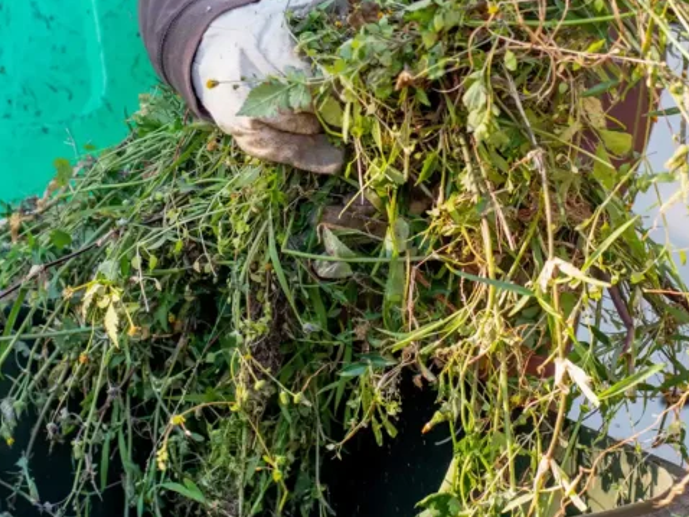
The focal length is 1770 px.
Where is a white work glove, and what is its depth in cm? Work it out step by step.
Pixel: (252, 64)
Edge pixels: (232, 10), (297, 167)
Span in pixels = √((297 - 232)² + (167 - 10)²) = 170 px
Real span ≈ 12.9 cm
Depth = focal length × real span / span in pixels = 1770 × 12.9 / 170 = 134.3 cm
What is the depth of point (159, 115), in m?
1.65
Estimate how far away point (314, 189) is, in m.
1.39
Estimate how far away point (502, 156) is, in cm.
125.5
